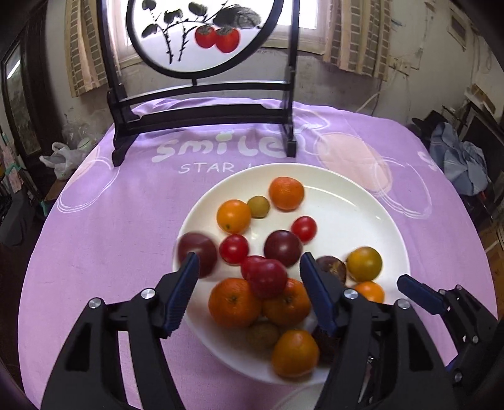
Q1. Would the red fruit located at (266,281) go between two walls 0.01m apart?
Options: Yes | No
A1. No

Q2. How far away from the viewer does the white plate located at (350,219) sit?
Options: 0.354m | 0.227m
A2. 0.227m

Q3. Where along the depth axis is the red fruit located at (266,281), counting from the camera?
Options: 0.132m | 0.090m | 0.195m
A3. 0.132m

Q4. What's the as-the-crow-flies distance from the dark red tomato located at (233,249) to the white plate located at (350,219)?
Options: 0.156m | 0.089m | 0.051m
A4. 0.156m

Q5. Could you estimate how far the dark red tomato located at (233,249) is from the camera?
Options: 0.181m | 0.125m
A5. 0.181m

